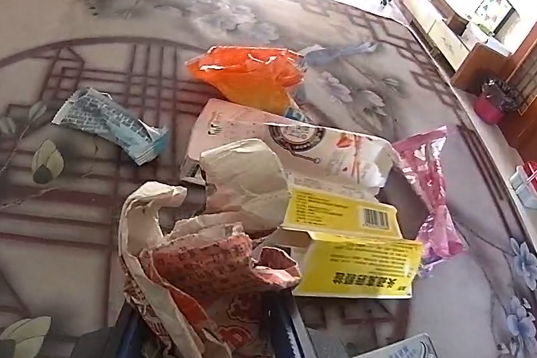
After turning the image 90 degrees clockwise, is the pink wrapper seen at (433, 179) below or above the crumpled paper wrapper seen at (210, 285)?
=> Below
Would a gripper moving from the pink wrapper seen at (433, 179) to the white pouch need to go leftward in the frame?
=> Yes
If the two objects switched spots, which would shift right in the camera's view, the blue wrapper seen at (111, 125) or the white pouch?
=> The blue wrapper
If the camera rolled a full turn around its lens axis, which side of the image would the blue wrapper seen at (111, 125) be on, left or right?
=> Left
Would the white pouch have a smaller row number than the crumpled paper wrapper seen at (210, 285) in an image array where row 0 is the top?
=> Yes
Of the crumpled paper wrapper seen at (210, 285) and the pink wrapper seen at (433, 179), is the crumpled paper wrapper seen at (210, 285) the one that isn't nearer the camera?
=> No
